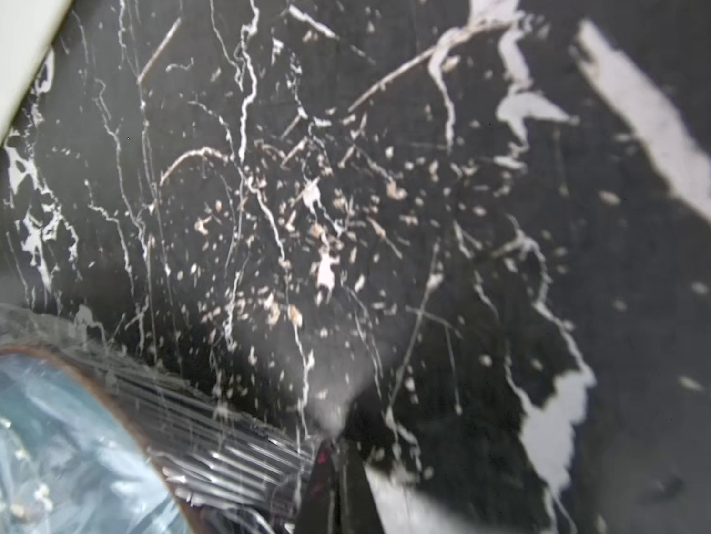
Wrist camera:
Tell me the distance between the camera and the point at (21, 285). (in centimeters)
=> Approximately 16.4 centimeters
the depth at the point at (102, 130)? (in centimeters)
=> Approximately 12.9 centimeters
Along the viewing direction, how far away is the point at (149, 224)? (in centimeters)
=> Approximately 12.4 centimeters
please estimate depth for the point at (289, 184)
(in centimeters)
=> Approximately 10.0 centimeters
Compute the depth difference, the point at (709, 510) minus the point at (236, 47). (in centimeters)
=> Approximately -3.3 centimeters
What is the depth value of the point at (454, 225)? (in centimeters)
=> Approximately 8.3 centimeters
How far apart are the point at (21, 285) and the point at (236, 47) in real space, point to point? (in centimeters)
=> Approximately 17.1 centimeters
